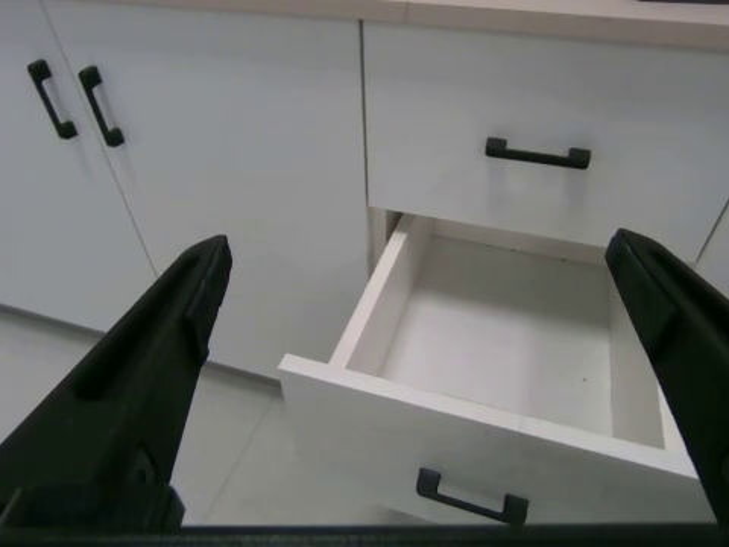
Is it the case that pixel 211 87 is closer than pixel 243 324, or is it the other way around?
pixel 211 87

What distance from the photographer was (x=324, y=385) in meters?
0.420

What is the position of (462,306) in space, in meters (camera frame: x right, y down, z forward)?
(0.142, 0.048, 0.718)

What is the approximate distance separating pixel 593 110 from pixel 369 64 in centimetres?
22.1

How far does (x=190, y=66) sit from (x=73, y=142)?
0.251 metres

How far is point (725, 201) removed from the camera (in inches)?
18.72

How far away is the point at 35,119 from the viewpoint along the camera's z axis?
706 mm

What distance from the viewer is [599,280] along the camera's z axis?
2.424 feet

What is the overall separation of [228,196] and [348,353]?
0.987 feet

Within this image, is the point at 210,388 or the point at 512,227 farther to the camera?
the point at 210,388

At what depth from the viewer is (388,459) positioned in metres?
0.464

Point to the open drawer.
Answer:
[389, 426]

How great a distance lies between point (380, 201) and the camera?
60.4 centimetres

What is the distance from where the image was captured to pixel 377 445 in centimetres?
45.3

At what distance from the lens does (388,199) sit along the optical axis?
60.1 centimetres

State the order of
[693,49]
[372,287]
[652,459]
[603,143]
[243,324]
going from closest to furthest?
[652,459] → [693,49] → [603,143] → [372,287] → [243,324]

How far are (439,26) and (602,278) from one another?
46.5 centimetres

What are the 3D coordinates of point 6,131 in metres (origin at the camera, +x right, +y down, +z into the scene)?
(-0.512, -0.204, 0.740)
